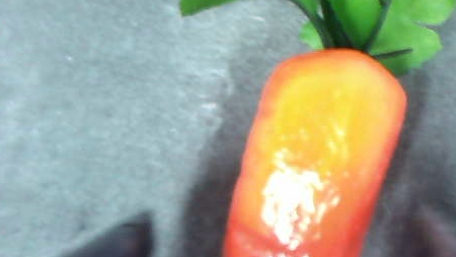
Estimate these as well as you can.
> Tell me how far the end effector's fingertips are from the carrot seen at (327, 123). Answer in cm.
approx. 4.0 cm
